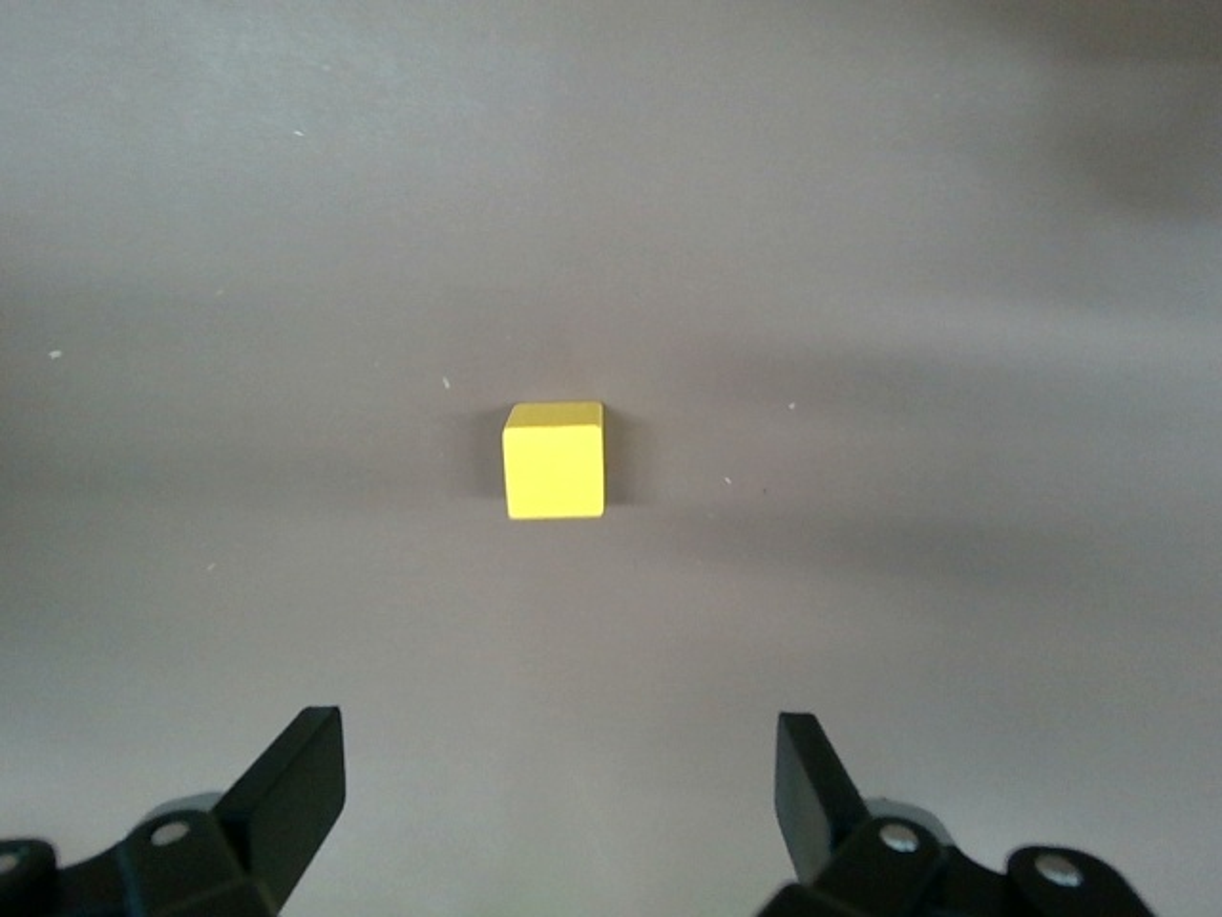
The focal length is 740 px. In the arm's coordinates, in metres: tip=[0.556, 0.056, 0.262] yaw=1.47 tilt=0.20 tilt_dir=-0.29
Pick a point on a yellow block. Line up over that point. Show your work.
Yellow block: pixel (554, 440)
Where the gripper would land: (608, 423)
Offset right in the image ≈ -0.026 m
Offset up in the image ≈ 0.004 m
Image right, in the arm's axes = (cos(yaw), sin(yaw)) = (cos(1.47), sin(1.47)) = (0.101, 0.995)
Image up, in the arm's axes = (-sin(yaw), cos(yaw)) = (-0.995, 0.101)
Move = offset right · image right + offset up · image up = -0.026 · (0.101, 0.995) + 0.004 · (-0.995, 0.101) = (-0.007, -0.025) m
Target = tip + move = (0.556, 0.056) + (-0.007, -0.025) = (0.549, 0.031) m
Length of the move = √((-0.007)² + (-0.025)²) = 0.026 m
Already lined up (within 0.02 m)? 0.026 ≥ 0.02, so no
